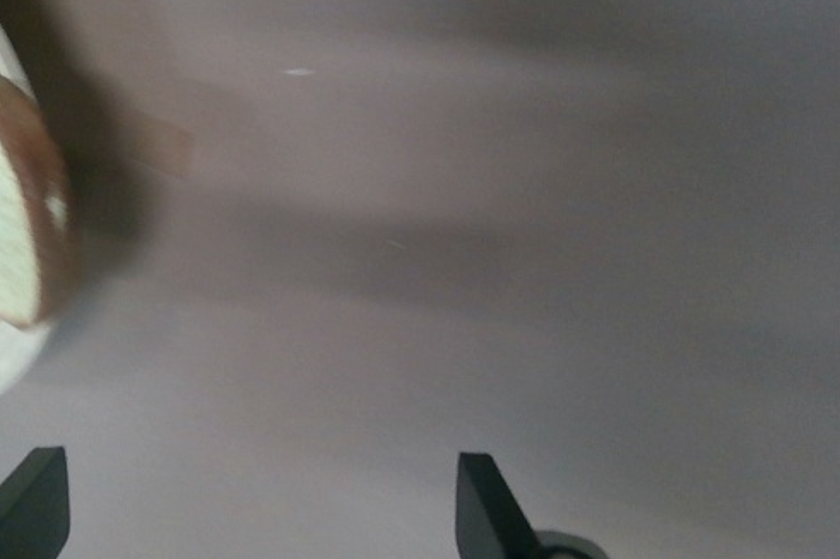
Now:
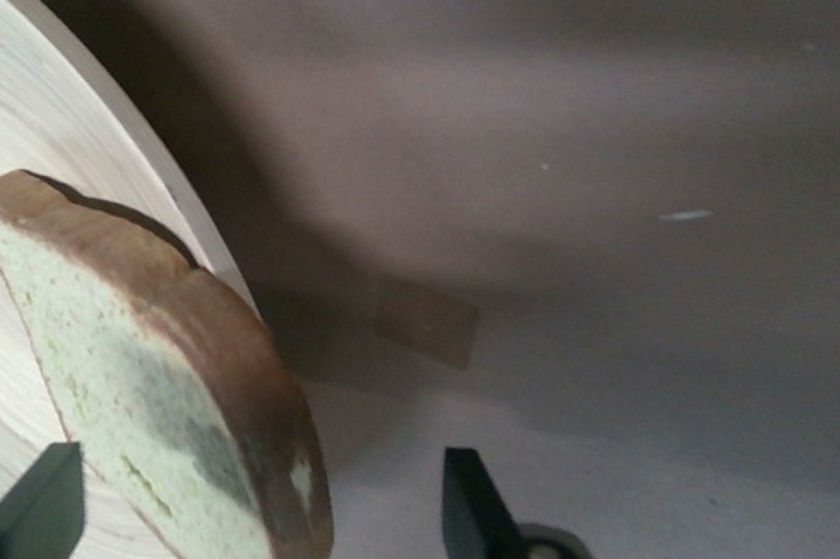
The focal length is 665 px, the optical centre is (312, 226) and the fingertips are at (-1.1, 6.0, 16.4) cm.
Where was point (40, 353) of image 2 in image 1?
out of view
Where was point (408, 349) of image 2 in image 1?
[148, 167]
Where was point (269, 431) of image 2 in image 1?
[35, 172]
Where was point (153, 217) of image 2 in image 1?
out of view
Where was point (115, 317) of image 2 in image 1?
out of view
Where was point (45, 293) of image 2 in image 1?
out of view
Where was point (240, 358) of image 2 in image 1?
[21, 126]
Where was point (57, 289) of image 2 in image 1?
out of view
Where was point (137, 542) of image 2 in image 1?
out of view
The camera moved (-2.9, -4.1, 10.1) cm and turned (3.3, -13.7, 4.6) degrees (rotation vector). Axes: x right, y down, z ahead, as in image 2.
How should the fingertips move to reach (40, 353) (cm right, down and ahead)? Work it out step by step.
Match in image 1: out of view, so can't triangulate
Estimated depth ≈ 21.3 cm
Right of the camera = (x - centre x) * depth / focal length = (40 - 312) * 21.3 / 665 = -8.7 cm
Down from the camera = (y - centre y) * depth / focal length = (353 - 226) * 21.3 / 665 = 4.1 cm
From the fingertips = (right, down, depth) - fingertips = (-8.7, 4.1, 21.3) - (-1.1, 6.0, 16.4) = (-7.6, -1.9, 4.9) cm
Is that point where the fingertips would close? no
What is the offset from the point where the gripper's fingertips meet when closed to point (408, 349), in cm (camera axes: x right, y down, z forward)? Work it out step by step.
Match in image 1: (148, 167)
Lens distortion: small
Corrected for the turn = (148, 167) rotated by (-3.3, 13.7, -4.6) degrees = (308, 213)
Parallax in y = 213 - 349 = -136 px
Pixels from centre = 213 - 226 = -13 px
Depth = (focal length * move down - pixels from centre * move ahead) / parallax = (665 * (-4.1) - (-13) * 10.1) / (-136) = (-2726.5 - (-131.3)) / (-136) = -2595.2 / (-136) = 19.1 cm
Right of the camera = (x - centre x) * depth / focal length = (408 - 312) * 19.1 / 665 = 2.8 cm
Down from the camera = (y - centre y) * depth / focal length = (349 - 226) * 19.1 / 665 = 3.5 cm
From the fingertips = (right, down, depth) - fingertips = (2.8, 3.5, 19.1) - (-1.1, 6.0, 16.4) = (3.9, -2.5, 2.7) cm
Is that point where the fingertips would close? no
